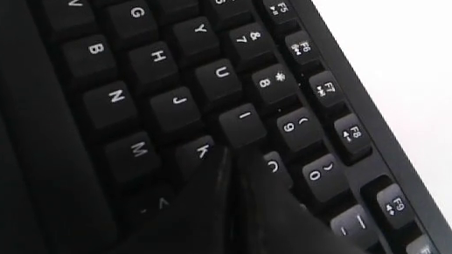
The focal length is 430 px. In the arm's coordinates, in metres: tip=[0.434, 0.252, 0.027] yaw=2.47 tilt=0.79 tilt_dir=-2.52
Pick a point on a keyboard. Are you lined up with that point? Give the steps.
Keyboard: pixel (135, 30)
Spot straight below the gripper: (214, 207)
Error right in the picture ~ -0.030 m
Error up in the picture ~ 0.060 m
Picture right, in the arm's axes = (cos(yaw), sin(yaw)) = (cos(2.47), sin(2.47)) = (-0.783, 0.622)
Picture up, in the arm's axes = (-sin(yaw), cos(yaw)) = (-0.622, -0.783)
Move = error right * picture right + error up * picture up = -0.030 * (-0.783, 0.622) + 0.060 * (-0.622, -0.783) = (-0.014, -0.066) m
Target = tip + move = (0.434, 0.252) + (-0.014, -0.066) = (0.420, 0.186) m
Distance to move = sqrt((-0.014)**2 + (-0.066)**2) = 0.067 m
Lined up (within 0.02 m)? 0.067 >= 0.02, so no
